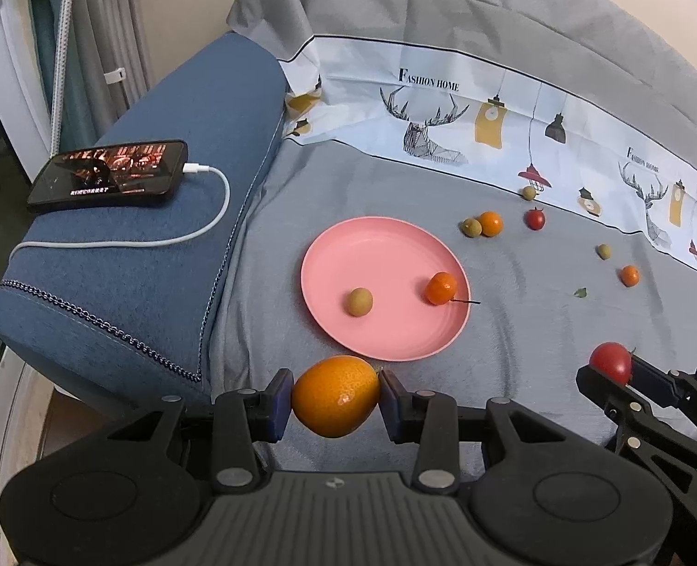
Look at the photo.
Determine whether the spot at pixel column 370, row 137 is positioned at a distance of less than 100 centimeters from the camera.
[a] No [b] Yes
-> [b]
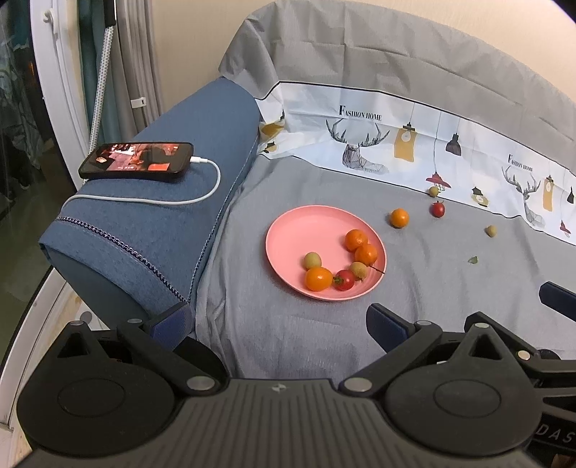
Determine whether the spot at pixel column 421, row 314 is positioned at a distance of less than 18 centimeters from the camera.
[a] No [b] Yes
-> [a]
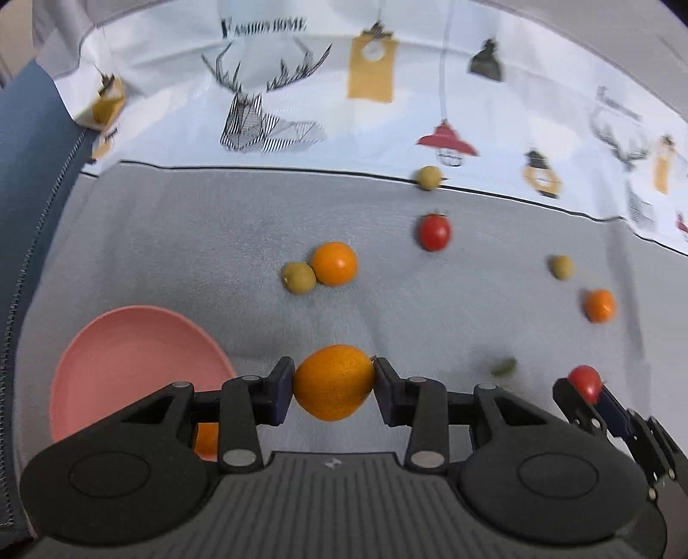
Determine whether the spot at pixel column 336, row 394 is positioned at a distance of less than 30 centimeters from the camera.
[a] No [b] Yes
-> [b]
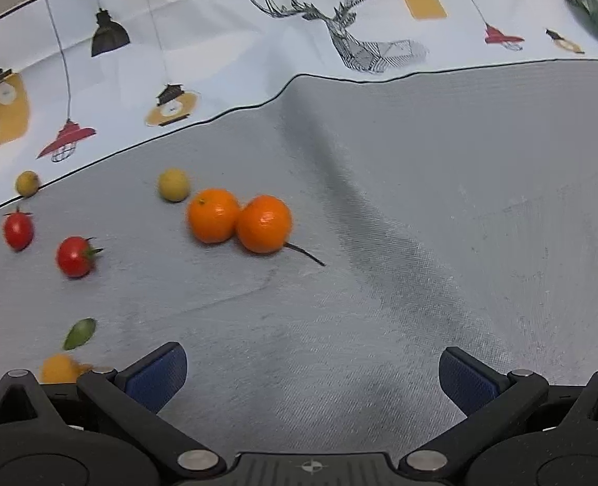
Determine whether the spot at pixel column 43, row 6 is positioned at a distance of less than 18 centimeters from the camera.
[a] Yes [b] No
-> [b]
